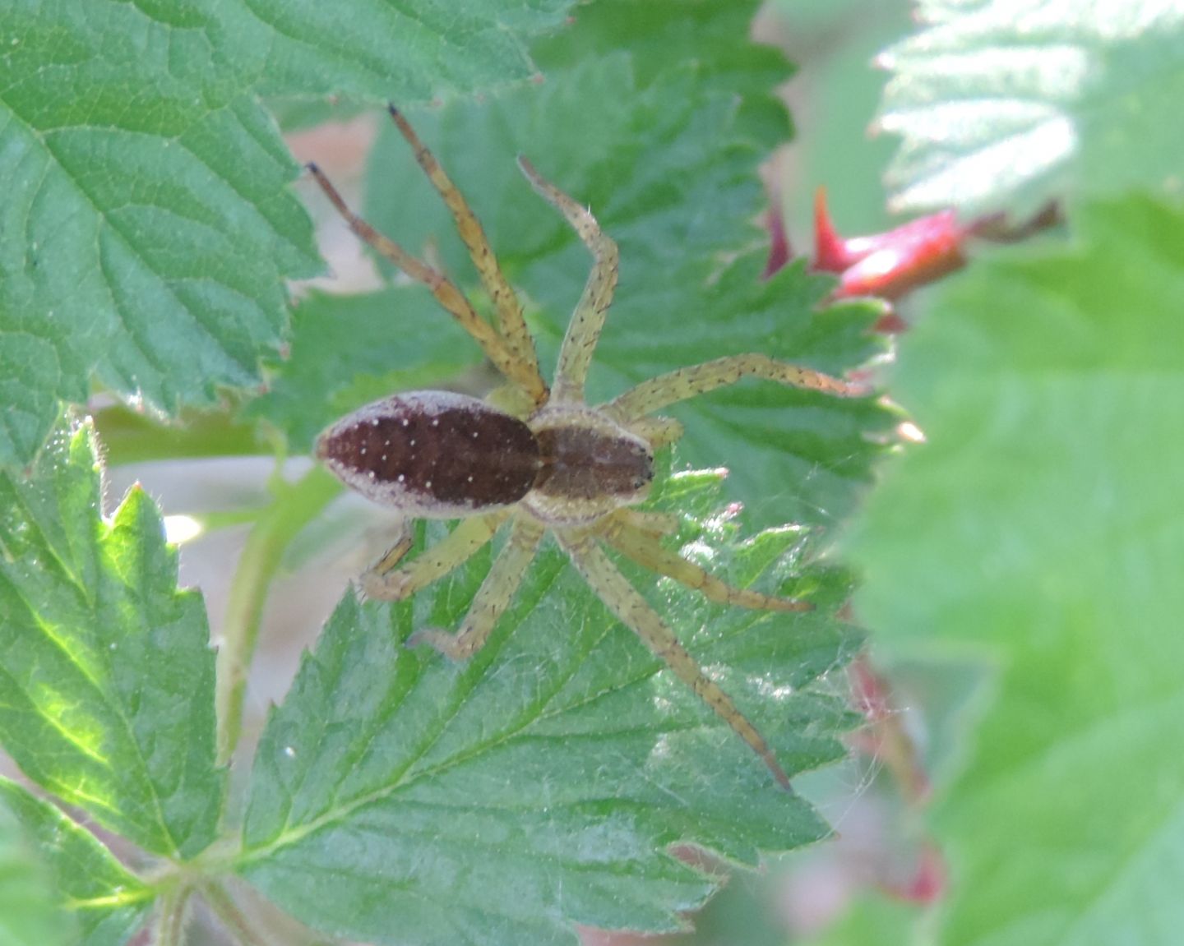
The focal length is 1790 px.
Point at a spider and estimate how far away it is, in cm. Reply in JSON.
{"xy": [535, 451], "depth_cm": 7.1}
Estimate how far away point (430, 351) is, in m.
0.074
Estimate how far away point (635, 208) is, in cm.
7.2
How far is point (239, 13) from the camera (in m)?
0.059
